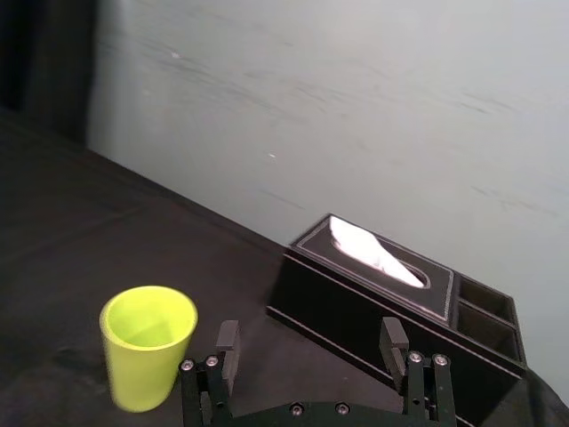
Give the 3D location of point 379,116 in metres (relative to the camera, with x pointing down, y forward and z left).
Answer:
(-0.196, 0.671, -0.176)

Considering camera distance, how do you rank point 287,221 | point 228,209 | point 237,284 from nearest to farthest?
point 237,284, point 287,221, point 228,209

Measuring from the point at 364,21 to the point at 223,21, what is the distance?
31.1cm

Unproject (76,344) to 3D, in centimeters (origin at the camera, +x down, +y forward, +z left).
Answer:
(11.1, 30.6, 18.7)

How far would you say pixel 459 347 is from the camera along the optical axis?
30.9cm

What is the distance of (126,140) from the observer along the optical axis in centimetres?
98.8

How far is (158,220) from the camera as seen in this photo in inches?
20.33

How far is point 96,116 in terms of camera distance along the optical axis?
1.01 m

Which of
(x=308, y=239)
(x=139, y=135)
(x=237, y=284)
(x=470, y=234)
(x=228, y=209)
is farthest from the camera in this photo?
(x=139, y=135)

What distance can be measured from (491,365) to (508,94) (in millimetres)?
468

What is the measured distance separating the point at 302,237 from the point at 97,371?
0.23 m

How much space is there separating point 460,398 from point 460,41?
54.3 cm

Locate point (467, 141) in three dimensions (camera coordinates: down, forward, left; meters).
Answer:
(-0.137, 0.618, -0.319)

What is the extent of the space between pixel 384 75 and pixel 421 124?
11.4cm

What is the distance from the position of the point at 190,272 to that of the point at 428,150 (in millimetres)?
481

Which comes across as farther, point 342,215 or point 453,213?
point 342,215

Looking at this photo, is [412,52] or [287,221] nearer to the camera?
[412,52]

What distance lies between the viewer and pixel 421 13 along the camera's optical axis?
0.59 m

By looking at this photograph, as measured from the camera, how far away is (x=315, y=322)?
378 mm

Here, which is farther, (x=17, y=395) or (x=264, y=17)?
(x=264, y=17)

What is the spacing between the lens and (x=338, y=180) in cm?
74.6

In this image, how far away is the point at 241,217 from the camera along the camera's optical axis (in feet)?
2.92

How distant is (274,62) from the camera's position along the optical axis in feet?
2.40
